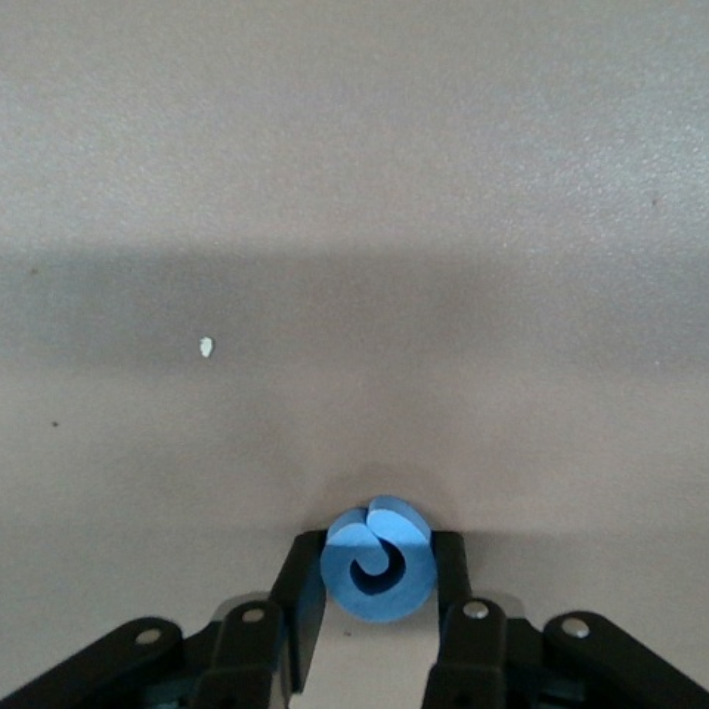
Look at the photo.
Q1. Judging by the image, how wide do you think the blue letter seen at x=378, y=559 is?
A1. 3 centimetres

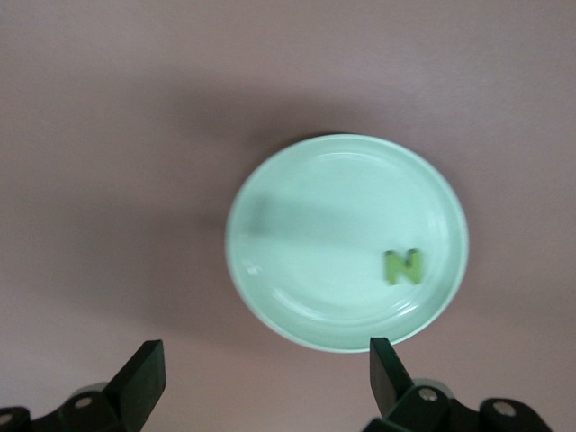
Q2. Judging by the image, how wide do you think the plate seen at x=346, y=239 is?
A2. 20 centimetres

